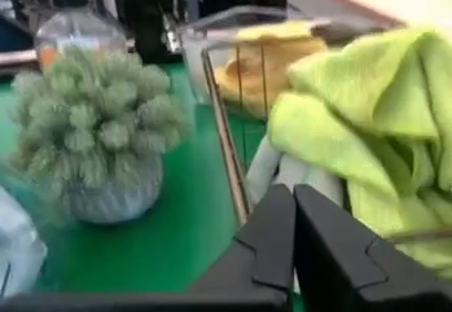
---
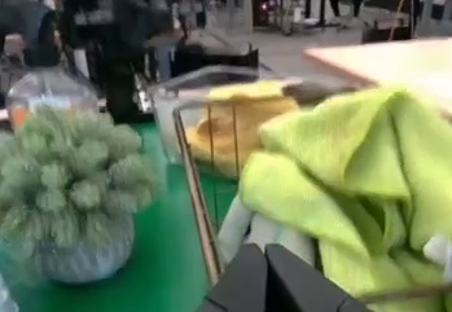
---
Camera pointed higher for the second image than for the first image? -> yes
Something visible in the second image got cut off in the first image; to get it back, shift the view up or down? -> up
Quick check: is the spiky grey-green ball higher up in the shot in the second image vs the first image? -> no
